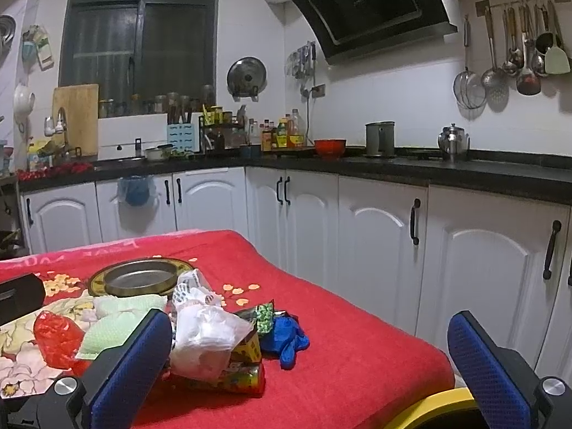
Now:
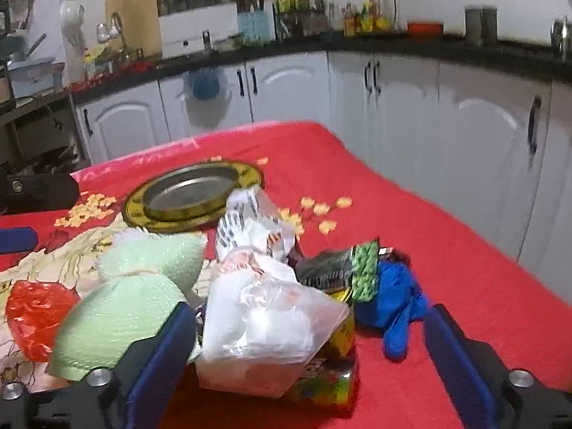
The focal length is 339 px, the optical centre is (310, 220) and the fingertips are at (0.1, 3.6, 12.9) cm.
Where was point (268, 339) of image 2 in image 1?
[211, 335]
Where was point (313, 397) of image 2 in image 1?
[237, 383]
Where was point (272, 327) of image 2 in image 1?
[213, 330]
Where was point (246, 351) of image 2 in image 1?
[200, 341]
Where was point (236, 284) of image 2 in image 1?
[193, 309]
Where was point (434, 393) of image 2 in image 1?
[315, 385]
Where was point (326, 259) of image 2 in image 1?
[241, 313]
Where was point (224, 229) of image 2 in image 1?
[179, 292]
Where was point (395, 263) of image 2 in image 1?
[286, 317]
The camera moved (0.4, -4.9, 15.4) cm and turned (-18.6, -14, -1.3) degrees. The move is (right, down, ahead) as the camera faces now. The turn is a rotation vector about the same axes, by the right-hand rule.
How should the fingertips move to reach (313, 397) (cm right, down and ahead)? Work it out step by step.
Same point in image 1: (237, 383)
Lens distortion: large, but it mostly cancels out here
With the camera's turn undone = (237, 383) rotated by (18.6, 14, 1.3) degrees = (322, 259)
Disparity in y = 259 - 397 = -138 px
Pixels from centre = 259 - 220 = 39 px
Depth = (focal length * move down - pixels from centre * move ahead) / disparity = (339 * (-4.9) - 39 * 15.4) / (-138) = (-1661.1 - 600.6) / (-138) = -2261.7 / (-138) = 16.4 cm
Right of the camera ~ 0.1 cm
Down from the camera ~ 9.5 cm
From the fingertips = (right, down, depth) - fingertips = (0.1, 9.5, 16.4) - (0.1, 3.6, 12.9) = (0.0, 5.9, 3.5) cm
Would closing now pinch that exact spot? no
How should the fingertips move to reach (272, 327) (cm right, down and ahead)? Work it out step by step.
Same point in image 1: (213, 330)
Lens distortion: small
With the camera's turn undone = (213, 330) rotated by (18.6, 14, 1.3) degrees = (300, 213)
Disparity in y = 213 - 327 = -114 px
Pixels from centre = 213 - 220 = -7 px
Depth = (focal length * move down - pixels from centre * move ahead) / disparity = (339 * (-4.9) - (-7) * 15.4) / (-114) = (-1661.1 - (-107.8)) / (-114) = -1553.3 / (-114) = 13.6 cm
Right of the camera ~ -1.6 cm
Down from the camera ~ 4.5 cm
From the fingertips = (right, down, depth) - fingertips = (-1.6, 4.5, 13.6) - (0.1, 3.6, 12.9) = (-1.7, 0.9, 0.7) cm
Would closing now pinch that exact spot? yes
